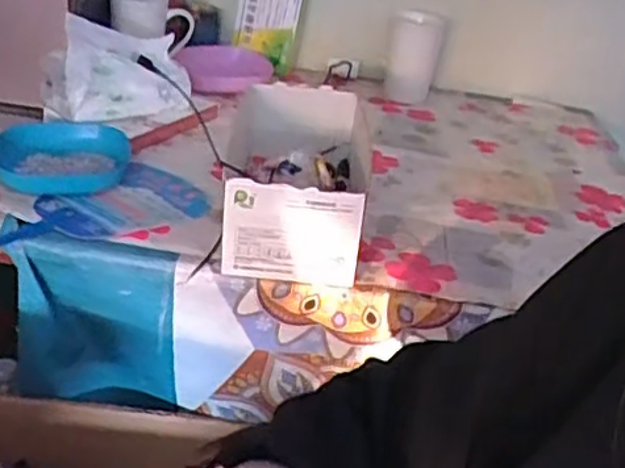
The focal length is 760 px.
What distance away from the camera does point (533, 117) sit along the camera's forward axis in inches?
43.52

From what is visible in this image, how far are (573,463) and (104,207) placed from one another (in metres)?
0.590

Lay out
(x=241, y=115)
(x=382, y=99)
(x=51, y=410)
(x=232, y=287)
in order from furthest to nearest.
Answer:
(x=382, y=99) > (x=241, y=115) > (x=51, y=410) > (x=232, y=287)

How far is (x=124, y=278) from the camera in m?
0.697

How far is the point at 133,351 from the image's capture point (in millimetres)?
762

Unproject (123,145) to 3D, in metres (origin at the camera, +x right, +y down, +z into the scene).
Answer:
(-0.209, -0.098, 0.837)

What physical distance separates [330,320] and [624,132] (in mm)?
677

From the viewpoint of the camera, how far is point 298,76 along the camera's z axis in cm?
117.8

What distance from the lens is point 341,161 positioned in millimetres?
873

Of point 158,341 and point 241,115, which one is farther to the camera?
point 241,115

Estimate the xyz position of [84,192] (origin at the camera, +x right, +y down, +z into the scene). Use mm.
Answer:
(-227, -41, 754)

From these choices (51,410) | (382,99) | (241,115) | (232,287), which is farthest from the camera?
(382,99)

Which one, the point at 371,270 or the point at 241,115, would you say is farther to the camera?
the point at 241,115

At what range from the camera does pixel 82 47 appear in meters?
0.854

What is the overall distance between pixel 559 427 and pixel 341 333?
0.471m

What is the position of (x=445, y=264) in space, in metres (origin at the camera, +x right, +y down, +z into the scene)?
(0.126, 0.029, 0.733)

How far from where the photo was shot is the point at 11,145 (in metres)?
0.798

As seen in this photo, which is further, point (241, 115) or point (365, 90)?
point (365, 90)

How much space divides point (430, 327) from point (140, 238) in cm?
28.2

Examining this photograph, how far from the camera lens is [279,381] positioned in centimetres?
75.1

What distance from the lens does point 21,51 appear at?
89.6 centimetres

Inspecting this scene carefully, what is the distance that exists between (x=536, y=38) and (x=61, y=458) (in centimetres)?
76.2

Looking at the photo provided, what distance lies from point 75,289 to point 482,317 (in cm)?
37.7
